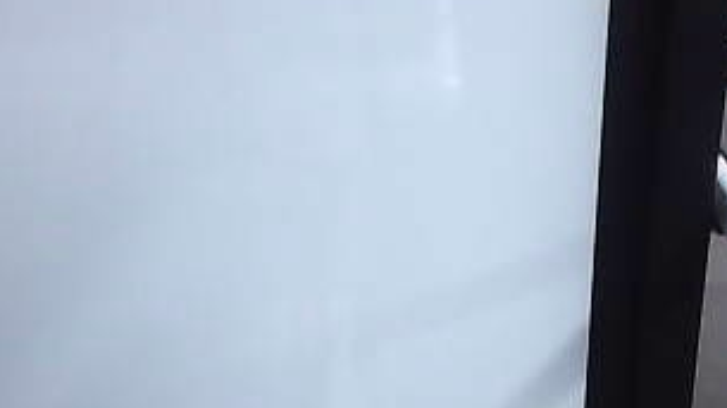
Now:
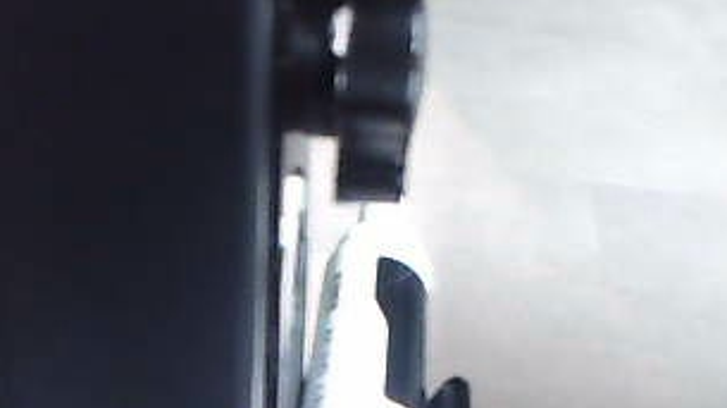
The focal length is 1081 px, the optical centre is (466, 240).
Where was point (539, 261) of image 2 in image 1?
hidden
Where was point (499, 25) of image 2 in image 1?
hidden
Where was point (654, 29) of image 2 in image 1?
hidden
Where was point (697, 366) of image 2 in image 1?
out of view
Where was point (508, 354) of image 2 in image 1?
out of view
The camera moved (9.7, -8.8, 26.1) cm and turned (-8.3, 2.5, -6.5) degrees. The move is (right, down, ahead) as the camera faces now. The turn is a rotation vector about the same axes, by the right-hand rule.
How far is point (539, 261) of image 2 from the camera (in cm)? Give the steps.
Match in image 1: hidden, so can't triangulate
Estimated depth ≈ 163.3 cm
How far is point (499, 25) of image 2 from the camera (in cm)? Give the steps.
Match in image 1: hidden, so can't triangulate
Estimated depth ≈ 237.3 cm
